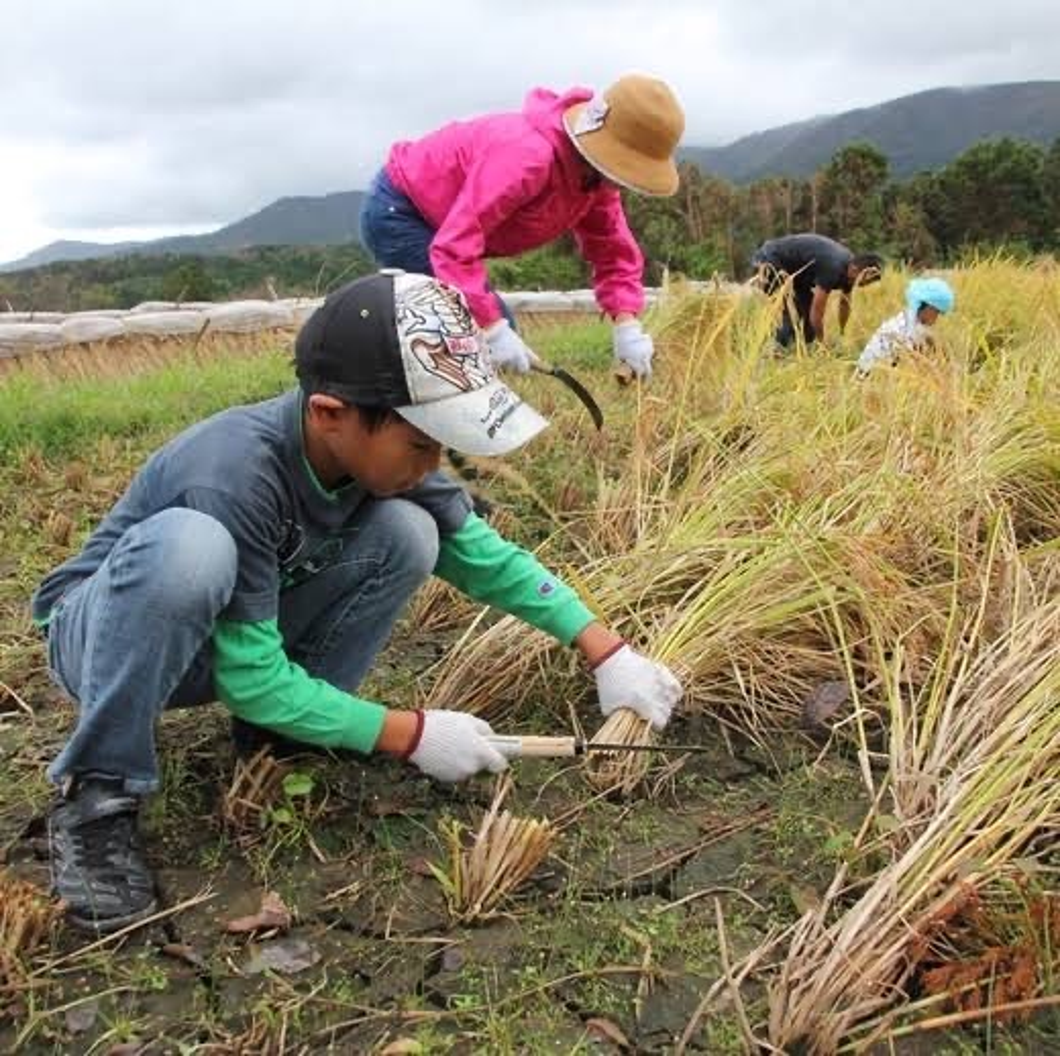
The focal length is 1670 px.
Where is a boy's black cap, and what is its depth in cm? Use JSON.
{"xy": [412, 361], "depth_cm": 175.7}
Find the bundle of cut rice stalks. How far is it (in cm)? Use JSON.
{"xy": [492, 859], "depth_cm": 183.9}
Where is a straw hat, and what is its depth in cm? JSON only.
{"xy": [630, 133], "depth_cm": 295.5}
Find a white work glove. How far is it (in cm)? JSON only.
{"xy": [455, 747], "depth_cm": 196.7}
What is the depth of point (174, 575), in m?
1.785
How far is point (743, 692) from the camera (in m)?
2.204
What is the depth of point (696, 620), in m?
2.256
